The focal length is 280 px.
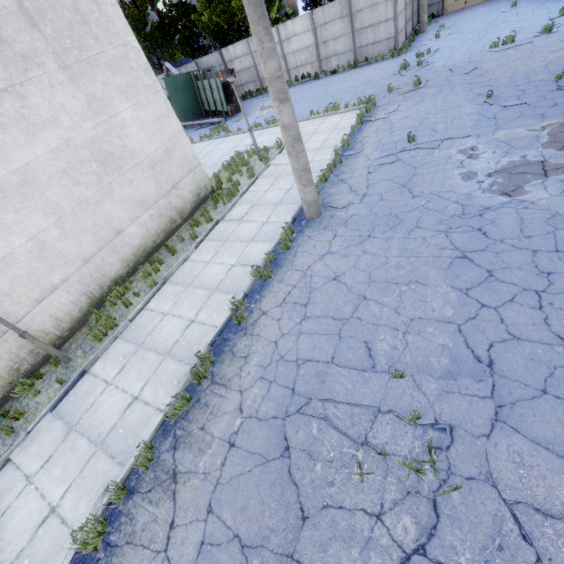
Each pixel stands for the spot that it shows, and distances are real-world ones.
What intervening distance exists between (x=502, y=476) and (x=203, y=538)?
3911 millimetres

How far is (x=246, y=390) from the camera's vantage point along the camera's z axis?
17.0ft

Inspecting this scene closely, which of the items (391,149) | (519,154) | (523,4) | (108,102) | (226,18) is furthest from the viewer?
(226,18)

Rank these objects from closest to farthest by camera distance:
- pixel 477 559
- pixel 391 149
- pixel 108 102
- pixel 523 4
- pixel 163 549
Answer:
pixel 477 559, pixel 163 549, pixel 108 102, pixel 391 149, pixel 523 4

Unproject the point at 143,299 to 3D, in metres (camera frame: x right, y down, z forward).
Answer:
(-4.11, 0.51, 8.34)

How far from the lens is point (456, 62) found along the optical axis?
14.0 meters

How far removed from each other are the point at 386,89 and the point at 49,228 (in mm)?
16001

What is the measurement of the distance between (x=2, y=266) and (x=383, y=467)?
9.03 metres

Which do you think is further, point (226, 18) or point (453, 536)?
point (226, 18)

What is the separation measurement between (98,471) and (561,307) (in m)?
8.25

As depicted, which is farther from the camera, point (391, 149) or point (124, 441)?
point (391, 149)

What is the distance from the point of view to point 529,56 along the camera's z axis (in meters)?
11.6

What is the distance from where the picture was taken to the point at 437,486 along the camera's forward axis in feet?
11.4

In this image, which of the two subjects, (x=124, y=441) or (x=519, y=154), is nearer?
(x=124, y=441)

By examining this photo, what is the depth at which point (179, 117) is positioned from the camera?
79.3 feet

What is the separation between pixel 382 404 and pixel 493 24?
23.7 meters

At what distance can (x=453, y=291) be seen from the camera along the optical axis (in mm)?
5254

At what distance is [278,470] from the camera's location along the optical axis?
414cm

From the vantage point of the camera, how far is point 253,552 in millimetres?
3590

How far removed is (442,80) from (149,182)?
1361 cm

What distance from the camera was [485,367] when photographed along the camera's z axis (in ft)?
13.8

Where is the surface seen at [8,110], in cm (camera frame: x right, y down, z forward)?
(-634, -397, 654)

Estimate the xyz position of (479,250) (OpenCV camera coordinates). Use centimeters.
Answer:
(400, -63, 570)
